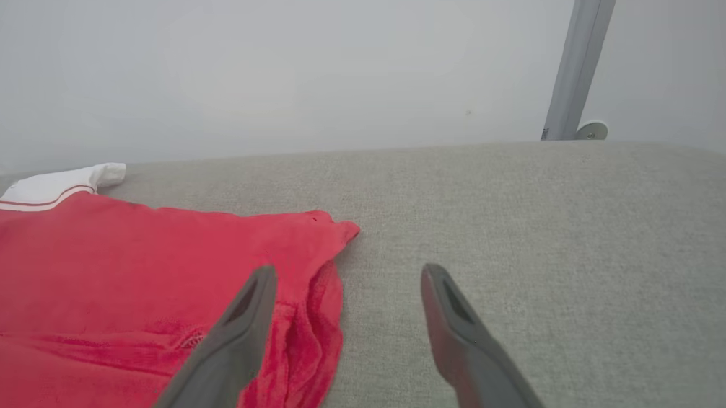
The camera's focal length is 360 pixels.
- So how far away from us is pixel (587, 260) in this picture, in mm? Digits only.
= 235
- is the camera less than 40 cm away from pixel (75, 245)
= Yes
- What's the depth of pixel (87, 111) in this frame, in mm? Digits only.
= 534
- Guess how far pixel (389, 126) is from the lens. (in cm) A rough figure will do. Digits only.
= 53
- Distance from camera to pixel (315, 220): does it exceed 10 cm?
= Yes
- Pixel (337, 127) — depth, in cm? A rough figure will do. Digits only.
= 53
